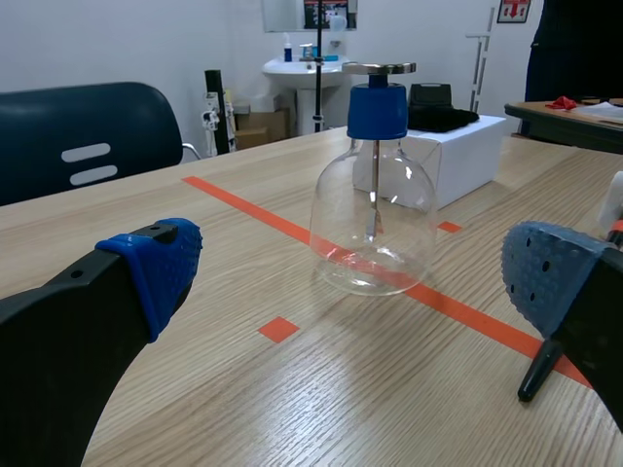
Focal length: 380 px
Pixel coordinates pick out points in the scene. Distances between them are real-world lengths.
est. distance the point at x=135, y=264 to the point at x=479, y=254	31.2 cm
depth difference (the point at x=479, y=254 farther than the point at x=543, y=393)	13.1 cm
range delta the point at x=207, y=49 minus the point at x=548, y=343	207.0 cm
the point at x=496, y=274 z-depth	30.9 cm
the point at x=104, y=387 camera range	8.0 cm
